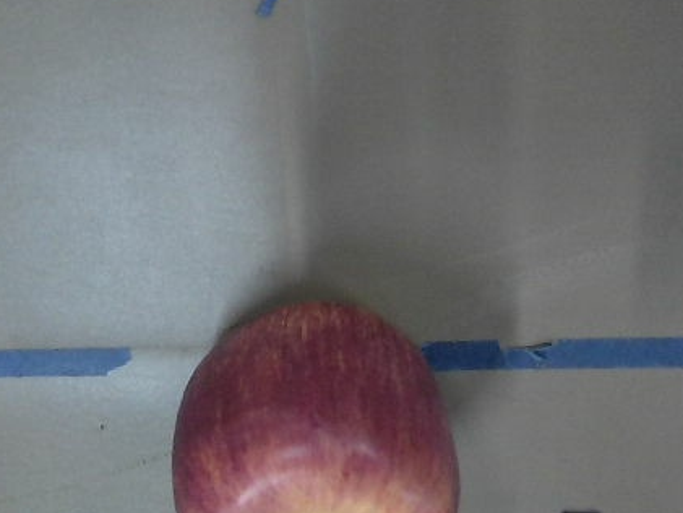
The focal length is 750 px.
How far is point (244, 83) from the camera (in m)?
0.198
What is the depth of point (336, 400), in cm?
17.8
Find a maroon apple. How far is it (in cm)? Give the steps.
Position in the image: (315, 460)
Endpoints: (173, 492), (453, 446)
Size in pixels = √((453 - 173)² + (492 - 446)²) = 284 px
Real size ≈ 7.0 cm
Distance from the camera = focal length × real size / size in pixels = 750 × 7.0 / 284 = 18.5 cm
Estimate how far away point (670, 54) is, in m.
0.184
